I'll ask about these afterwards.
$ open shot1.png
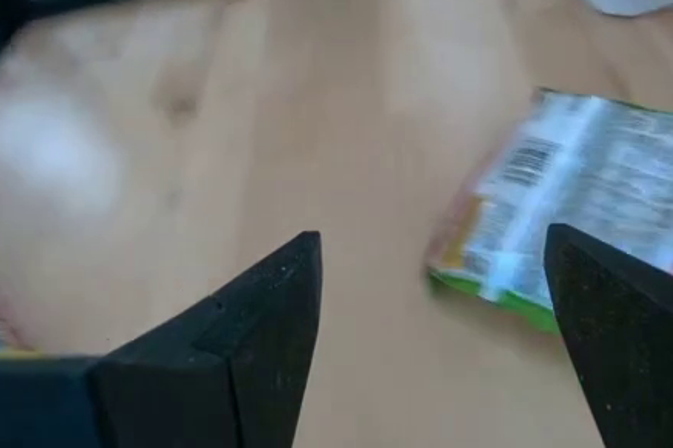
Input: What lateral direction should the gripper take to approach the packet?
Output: right
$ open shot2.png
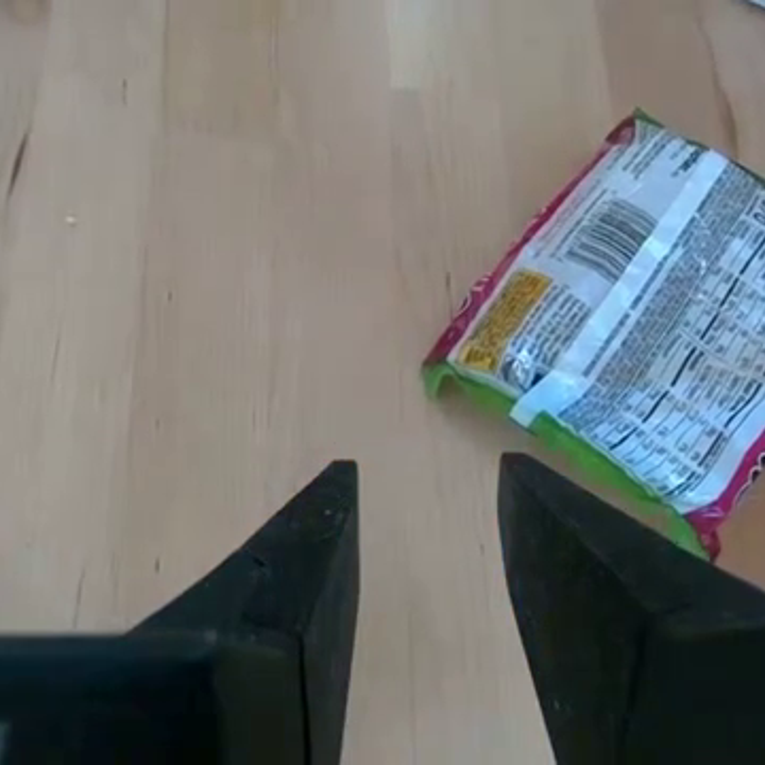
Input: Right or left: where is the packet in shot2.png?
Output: right
